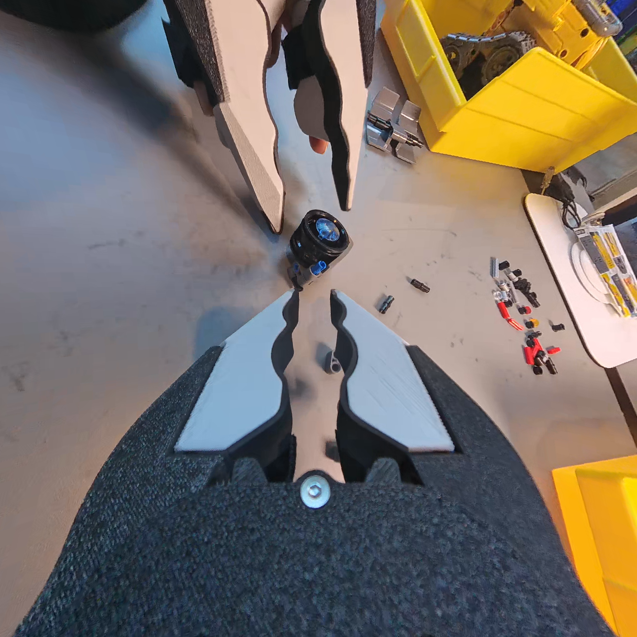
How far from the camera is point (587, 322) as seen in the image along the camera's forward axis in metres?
0.305

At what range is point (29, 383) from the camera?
112mm

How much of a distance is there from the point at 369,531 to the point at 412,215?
25.1 cm

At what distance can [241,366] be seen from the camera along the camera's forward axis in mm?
86

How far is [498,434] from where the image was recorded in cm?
6.7

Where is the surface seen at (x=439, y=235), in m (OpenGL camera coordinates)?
(0.114, 0.078, -0.252)

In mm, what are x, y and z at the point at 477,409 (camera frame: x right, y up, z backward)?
(43, -25, -72)

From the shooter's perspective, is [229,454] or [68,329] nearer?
[229,454]

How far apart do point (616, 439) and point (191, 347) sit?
1.302ft

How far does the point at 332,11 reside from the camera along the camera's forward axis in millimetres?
126

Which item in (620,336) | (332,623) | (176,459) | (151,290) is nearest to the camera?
(332,623)

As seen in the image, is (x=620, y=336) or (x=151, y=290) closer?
(x=151, y=290)

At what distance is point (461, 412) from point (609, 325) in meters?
0.403

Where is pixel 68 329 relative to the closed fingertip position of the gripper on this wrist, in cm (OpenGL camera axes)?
(-11.5, -2.0, 3.0)

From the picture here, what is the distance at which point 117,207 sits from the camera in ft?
0.482

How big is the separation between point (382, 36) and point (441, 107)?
0.544 feet

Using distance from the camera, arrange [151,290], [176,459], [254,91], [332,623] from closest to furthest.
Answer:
[332,623] < [176,459] < [254,91] < [151,290]

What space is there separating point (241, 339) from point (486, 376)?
21.2 centimetres

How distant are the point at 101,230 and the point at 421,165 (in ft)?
0.920

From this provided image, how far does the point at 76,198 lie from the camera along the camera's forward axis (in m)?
0.140

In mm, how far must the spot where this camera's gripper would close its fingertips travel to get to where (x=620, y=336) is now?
410

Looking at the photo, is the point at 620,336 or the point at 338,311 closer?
the point at 338,311

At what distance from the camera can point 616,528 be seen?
0.167 metres

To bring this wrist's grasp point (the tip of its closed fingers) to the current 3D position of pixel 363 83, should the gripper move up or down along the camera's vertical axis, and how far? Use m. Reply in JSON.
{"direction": "up", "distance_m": 0.115}

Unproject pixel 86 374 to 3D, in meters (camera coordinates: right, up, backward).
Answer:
(-0.105, -0.025, -0.121)

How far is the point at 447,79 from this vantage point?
0.240m

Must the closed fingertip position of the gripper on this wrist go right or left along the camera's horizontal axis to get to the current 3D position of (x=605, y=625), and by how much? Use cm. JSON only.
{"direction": "right", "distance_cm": 4.3}
